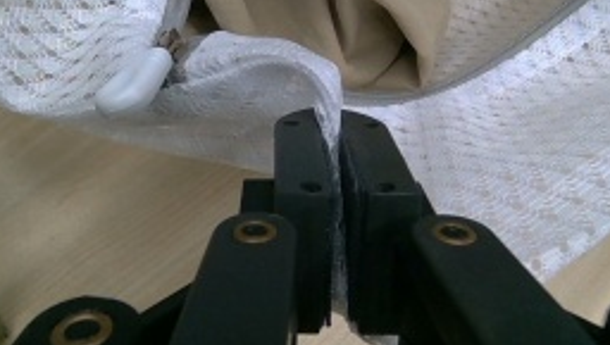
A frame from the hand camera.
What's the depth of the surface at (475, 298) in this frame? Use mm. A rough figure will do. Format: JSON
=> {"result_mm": 62}
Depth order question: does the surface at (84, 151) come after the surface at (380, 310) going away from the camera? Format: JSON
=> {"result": true}
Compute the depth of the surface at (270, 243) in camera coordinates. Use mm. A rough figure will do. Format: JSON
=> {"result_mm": 72}
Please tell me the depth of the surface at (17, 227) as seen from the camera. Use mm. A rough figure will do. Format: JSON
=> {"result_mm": 168}
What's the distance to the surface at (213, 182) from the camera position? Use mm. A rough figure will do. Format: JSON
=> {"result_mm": 187}
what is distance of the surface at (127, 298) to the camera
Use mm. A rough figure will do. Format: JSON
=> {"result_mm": 168}
